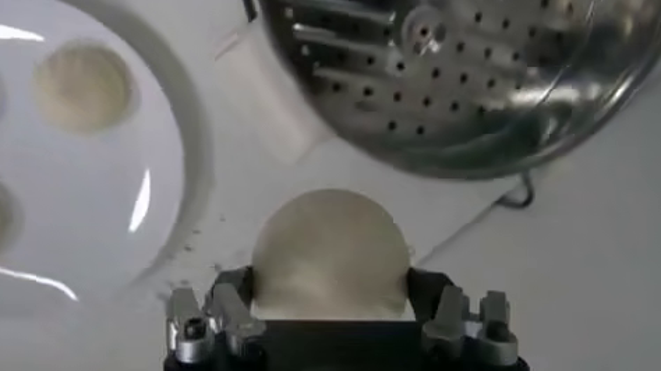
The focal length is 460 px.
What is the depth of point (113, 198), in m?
0.467
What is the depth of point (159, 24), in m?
0.444
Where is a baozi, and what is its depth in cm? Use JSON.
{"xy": [331, 254], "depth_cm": 21.7}
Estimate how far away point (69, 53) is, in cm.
42.3
